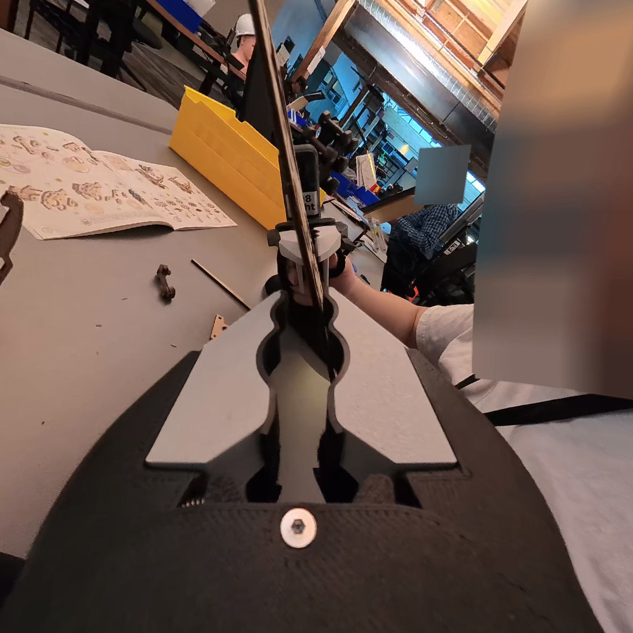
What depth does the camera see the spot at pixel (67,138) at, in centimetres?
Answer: roughly 31.8 cm
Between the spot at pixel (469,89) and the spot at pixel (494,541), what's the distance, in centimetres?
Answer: roughly 645.5 cm
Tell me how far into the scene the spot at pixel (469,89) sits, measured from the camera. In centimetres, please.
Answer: roughly 484.4 cm
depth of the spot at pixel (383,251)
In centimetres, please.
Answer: roughly 159.0 cm
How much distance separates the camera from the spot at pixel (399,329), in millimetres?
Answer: roughly 519 mm
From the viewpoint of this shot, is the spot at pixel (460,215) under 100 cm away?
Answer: no
